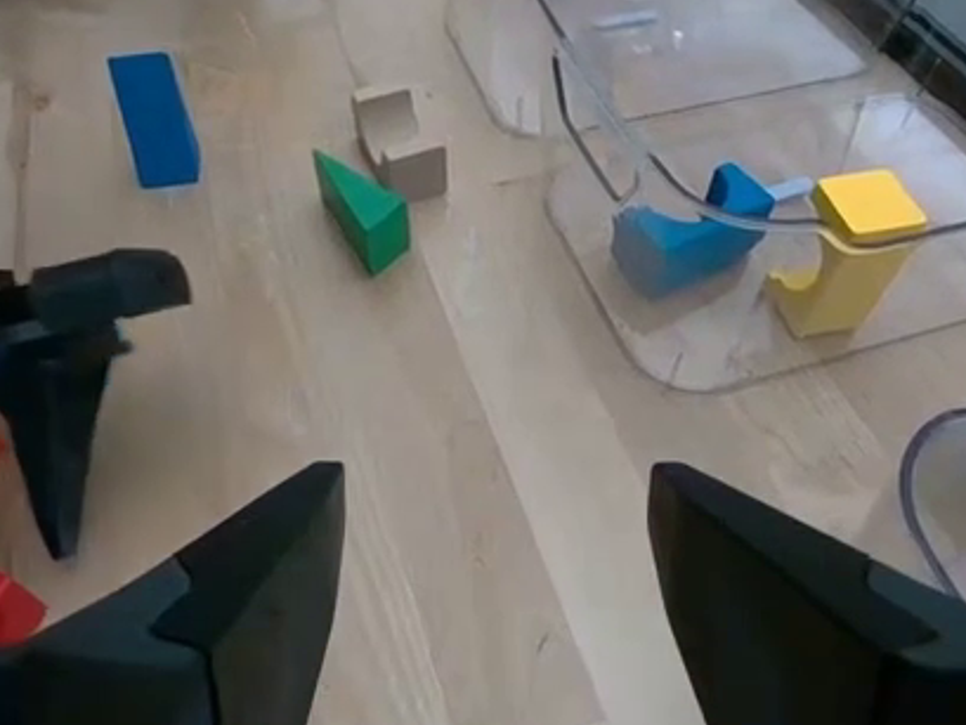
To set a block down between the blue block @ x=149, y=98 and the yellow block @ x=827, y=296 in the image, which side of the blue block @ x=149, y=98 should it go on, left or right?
right
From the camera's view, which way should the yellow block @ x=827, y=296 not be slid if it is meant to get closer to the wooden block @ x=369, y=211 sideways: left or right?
right
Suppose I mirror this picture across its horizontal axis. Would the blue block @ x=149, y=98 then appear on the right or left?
left
